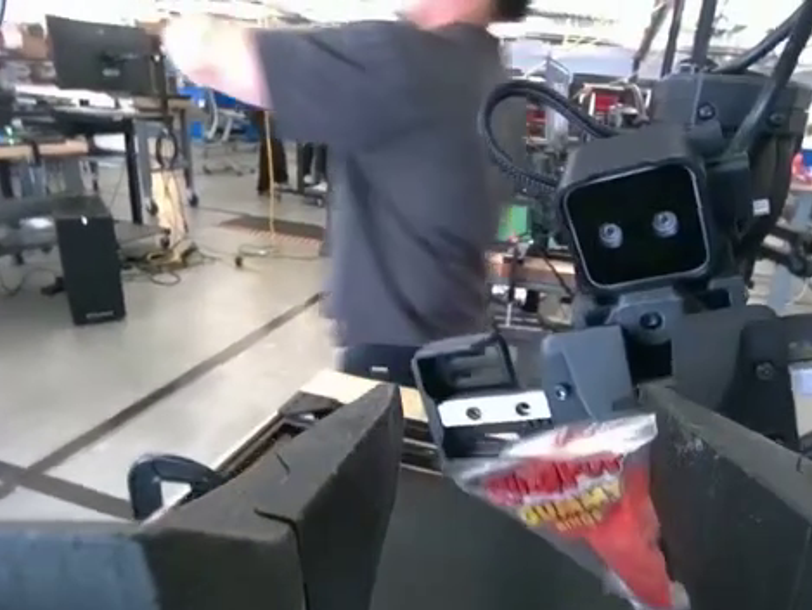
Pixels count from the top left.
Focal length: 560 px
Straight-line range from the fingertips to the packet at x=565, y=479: 0.016 m.
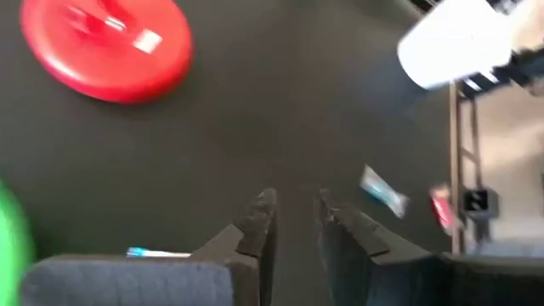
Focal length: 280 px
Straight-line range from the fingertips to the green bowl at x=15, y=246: 0.129 m.
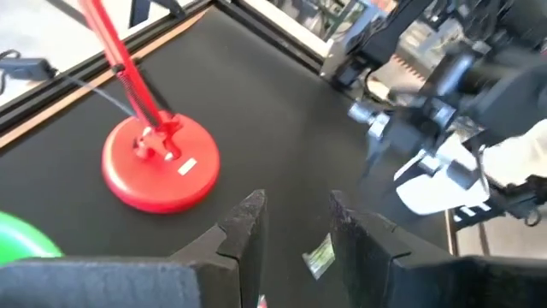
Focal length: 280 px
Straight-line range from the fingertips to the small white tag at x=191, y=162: 0.294 m.
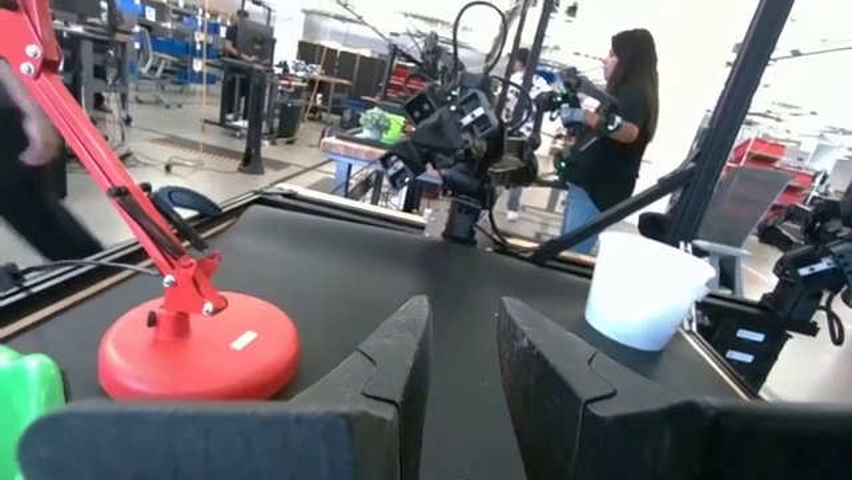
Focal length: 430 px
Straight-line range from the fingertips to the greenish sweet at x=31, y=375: 0.137 m.
